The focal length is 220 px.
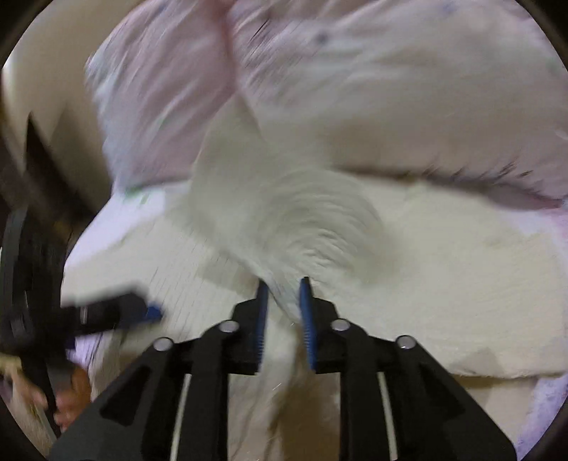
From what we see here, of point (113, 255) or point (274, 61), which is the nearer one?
point (274, 61)

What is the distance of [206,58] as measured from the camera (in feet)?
0.745

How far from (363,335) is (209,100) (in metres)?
0.344

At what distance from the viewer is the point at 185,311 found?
0.149m

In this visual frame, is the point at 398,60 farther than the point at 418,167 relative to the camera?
No

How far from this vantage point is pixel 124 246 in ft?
0.770

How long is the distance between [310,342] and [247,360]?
25mm

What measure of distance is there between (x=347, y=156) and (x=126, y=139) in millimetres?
398

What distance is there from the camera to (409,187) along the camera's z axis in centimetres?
20.9

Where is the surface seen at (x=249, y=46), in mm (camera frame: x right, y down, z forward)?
(-40, -224, 192)

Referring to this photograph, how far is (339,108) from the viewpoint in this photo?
192mm

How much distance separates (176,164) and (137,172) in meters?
0.130

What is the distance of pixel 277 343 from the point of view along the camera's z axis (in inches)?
4.64

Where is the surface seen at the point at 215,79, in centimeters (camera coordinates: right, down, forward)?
(-9.8, -22.5, 25.4)

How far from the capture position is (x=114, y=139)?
0.336m

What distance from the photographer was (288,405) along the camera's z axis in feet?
0.295

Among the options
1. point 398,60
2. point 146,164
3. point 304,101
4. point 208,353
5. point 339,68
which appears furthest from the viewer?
point 146,164

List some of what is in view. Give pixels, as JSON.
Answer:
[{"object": "sweater", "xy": [461, 283]}]
